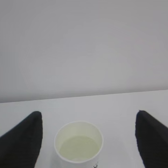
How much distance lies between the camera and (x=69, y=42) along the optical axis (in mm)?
507

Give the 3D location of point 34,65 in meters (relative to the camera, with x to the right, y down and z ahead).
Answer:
(-0.156, -0.058, 0.543)

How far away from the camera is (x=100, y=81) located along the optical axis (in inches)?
23.88

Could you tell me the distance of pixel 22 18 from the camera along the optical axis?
1.488 ft

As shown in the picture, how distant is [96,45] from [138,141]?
0.441 meters

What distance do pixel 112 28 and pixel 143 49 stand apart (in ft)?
0.418

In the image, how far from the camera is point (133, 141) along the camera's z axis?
43.9 cm

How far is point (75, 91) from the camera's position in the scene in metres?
0.621

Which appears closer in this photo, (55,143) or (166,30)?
(55,143)

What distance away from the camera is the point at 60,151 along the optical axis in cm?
30.6

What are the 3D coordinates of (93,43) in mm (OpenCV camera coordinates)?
(29, -121, 516)

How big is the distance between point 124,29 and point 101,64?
0.425 ft

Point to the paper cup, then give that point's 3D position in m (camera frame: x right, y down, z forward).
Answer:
[78,142], at (-0.010, 0.111, 0.335)

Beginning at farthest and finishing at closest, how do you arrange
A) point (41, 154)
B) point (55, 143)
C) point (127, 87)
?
point (127, 87)
point (41, 154)
point (55, 143)

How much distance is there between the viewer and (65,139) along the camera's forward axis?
1.091 ft

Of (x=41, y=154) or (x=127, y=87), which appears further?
(x=127, y=87)

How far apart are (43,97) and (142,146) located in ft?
1.811

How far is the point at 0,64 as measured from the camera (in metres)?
0.530
